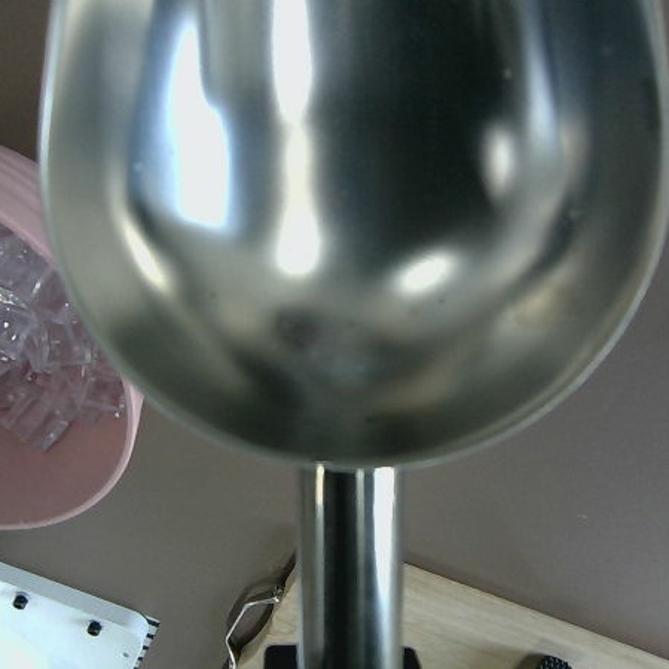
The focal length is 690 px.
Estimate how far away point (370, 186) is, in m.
0.11
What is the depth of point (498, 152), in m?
0.11
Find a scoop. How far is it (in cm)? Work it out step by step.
Position in the image: (360, 192)
Endpoints: (82, 312), (631, 312)
Size in pixels = 631 - 82 = 549 px
Actual size ~ 8.9 cm
Distance from the camera = focal length * actual size / size in pixels = 690 * 8.9 / 549 = 11.2 cm
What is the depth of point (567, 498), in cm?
39.5
